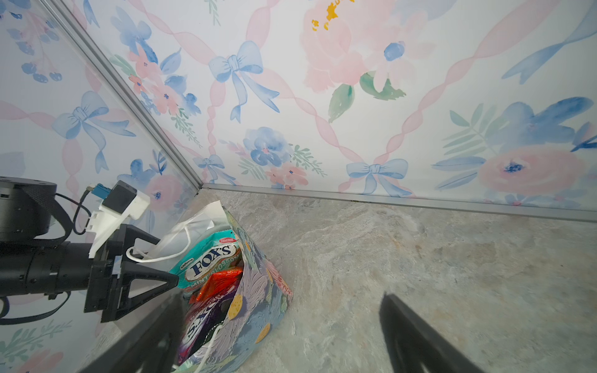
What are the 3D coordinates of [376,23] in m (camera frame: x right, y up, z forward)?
(0.153, 0.249, 0.339)

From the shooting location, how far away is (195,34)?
0.458 meters

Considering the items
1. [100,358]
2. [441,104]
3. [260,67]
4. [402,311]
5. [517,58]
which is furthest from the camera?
[260,67]

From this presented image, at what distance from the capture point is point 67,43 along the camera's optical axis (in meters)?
0.539

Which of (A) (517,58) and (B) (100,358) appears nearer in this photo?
(B) (100,358)

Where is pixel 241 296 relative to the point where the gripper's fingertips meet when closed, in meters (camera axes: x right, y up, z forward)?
(-0.052, -0.083, 0.177)

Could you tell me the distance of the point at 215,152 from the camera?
724 mm

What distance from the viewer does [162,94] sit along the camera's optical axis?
0.616 metres

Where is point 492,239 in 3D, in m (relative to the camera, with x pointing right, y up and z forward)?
(0.425, -0.098, 0.421)

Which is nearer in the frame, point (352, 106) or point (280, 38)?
point (280, 38)

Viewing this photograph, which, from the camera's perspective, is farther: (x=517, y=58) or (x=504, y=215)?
(x=504, y=215)

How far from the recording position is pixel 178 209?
2.757 ft

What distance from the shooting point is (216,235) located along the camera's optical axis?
37.9 cm

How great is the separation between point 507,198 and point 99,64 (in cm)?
107.2

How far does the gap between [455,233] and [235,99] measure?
58.6 cm

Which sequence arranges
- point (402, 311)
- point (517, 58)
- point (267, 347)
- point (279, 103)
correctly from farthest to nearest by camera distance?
point (279, 103) > point (267, 347) > point (517, 58) > point (402, 311)

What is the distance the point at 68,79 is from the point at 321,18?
64.8 centimetres

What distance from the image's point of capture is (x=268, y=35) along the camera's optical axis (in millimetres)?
409

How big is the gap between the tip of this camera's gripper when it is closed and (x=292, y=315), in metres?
0.407

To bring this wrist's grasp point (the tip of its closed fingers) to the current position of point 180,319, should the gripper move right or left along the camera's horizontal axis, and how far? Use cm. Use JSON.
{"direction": "left", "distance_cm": 3.6}

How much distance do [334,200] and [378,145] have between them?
188mm

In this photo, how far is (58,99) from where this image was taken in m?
0.527

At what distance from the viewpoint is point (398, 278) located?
427 millimetres

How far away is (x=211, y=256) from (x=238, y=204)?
0.356m

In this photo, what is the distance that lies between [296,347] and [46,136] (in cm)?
73.5

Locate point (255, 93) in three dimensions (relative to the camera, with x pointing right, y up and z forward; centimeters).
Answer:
(-6.5, 21.4, 50.9)

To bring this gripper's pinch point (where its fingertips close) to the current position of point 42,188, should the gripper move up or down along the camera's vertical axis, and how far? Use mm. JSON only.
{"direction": "up", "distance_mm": 49}
